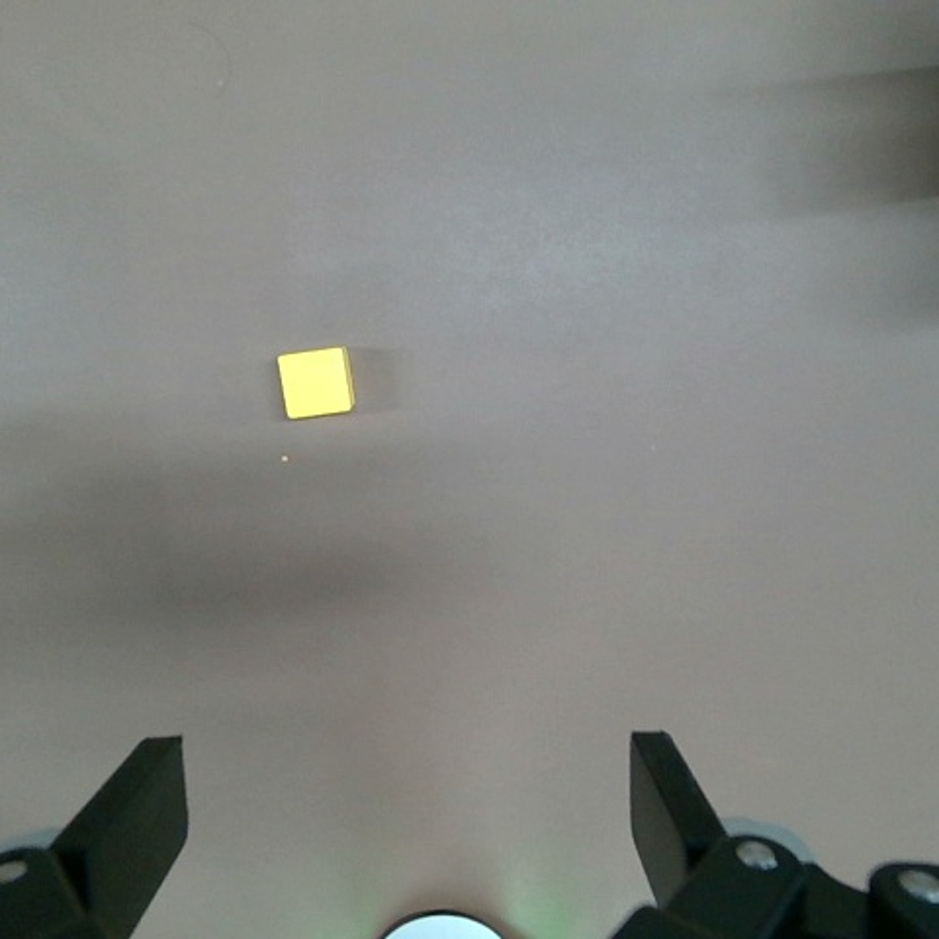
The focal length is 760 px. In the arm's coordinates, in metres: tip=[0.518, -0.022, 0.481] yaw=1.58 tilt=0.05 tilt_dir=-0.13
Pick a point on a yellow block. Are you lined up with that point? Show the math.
Yellow block: at (317, 382)
Spot straight below the gripper: (444, 448)
Gap right in the picture ≈ -0.095 m
Gap up in the picture ≈ 0.061 m
Picture right, in the arm's axes = (cos(yaw), sin(yaw)) = (cos(1.58), sin(1.58)) = (-0.009, 1.000)
Picture up, in the arm's axes = (-sin(yaw), cos(yaw)) = (-1.000, -0.009)
Move = gap right × picture right + gap up × picture up = -0.095 × (-0.009, 1.000) + 0.061 × (-1.000, -0.009) = (-0.060, -0.096) m
Target = tip + move = (0.518, -0.022) + (-0.060, -0.096) = (0.458, -0.118) m
Distance to move = √((-0.060)² + (-0.096)²) = 0.113 m
Lined up (within 0.02 m)? 0.113 ≥ 0.02, so no
